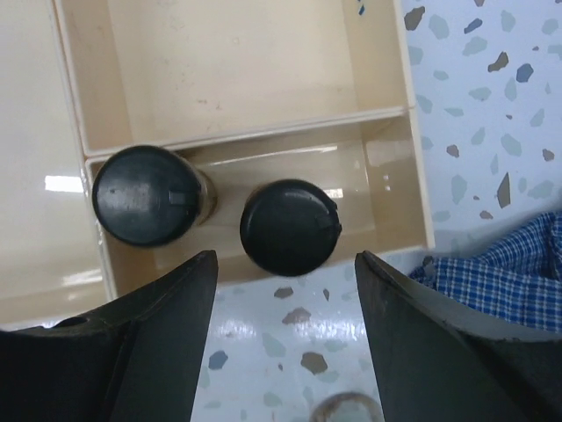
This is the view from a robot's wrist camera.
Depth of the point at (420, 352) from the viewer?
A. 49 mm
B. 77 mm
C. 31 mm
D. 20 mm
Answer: B
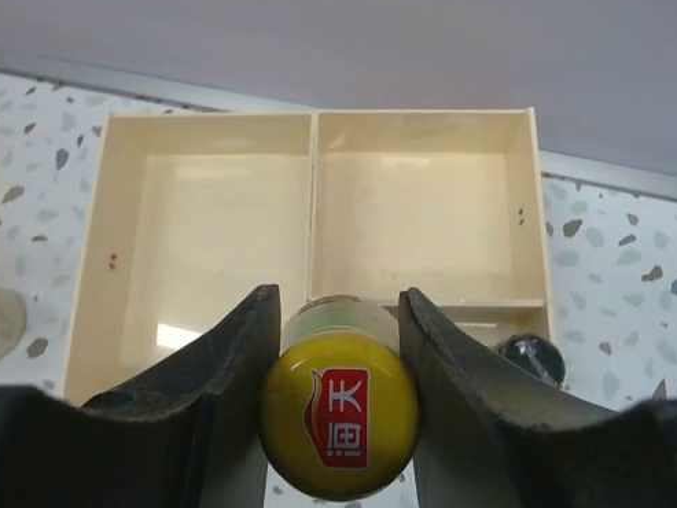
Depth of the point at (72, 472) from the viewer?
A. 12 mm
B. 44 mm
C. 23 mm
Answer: B
